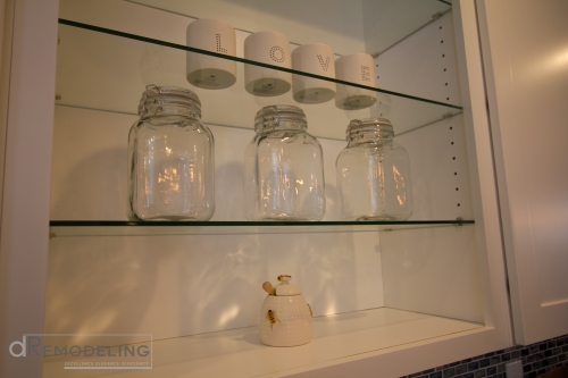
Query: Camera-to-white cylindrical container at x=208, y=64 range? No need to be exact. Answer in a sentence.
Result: Its depth is about 85 cm.
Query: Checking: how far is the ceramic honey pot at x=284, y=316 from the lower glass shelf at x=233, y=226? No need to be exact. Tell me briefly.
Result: 18 cm
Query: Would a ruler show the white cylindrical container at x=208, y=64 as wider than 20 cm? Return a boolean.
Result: False
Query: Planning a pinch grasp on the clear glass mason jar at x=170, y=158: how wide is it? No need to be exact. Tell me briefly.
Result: Looks like 15 cm.
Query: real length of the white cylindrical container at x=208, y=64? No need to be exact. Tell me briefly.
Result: About 13 cm, I think.
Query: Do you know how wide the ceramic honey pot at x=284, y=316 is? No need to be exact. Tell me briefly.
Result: The ceramic honey pot at x=284, y=316: about 9 cm.
